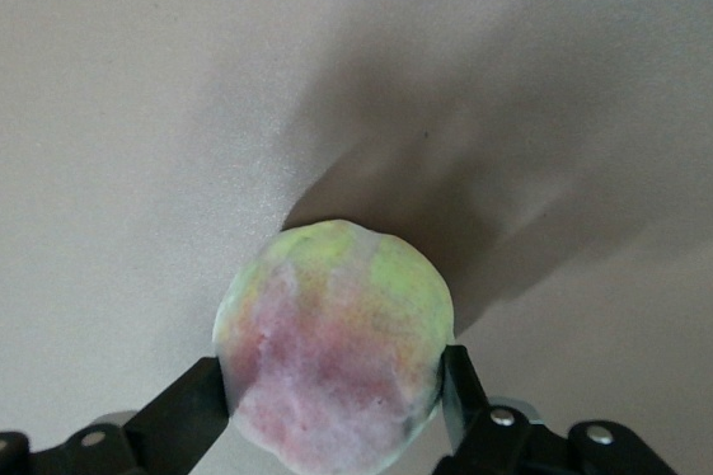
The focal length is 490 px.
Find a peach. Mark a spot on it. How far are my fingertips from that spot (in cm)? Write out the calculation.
Where the fingertips would meet: pixel (331, 365), depth ~ 16.4 cm
Peach: pixel (333, 330), depth ~ 12.9 cm
Forward = object depth - fingertip depth = 12.9 - 16.4 = -3.5 cm
Right of the fingertips ~ 0.3 cm
Down from the fingertips ~ -2.2 cm
Distance = sqrt(forward**2 + right**2 + down**2) = sqrt((-3.5)**2 + 0.3**2 + (-2.2)**2) = 4.1 cm
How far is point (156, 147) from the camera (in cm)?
17.9
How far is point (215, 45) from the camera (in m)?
0.158
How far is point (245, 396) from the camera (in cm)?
13.5
